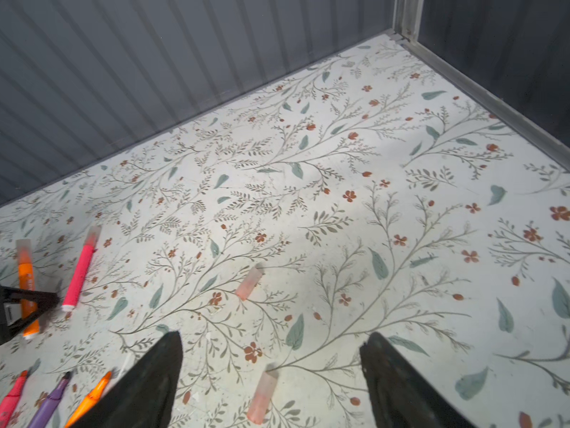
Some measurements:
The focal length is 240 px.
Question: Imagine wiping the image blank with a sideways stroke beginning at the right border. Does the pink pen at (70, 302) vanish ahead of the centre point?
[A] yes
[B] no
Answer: [B]

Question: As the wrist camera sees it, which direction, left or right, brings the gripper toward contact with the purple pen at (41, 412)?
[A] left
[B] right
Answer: [A]

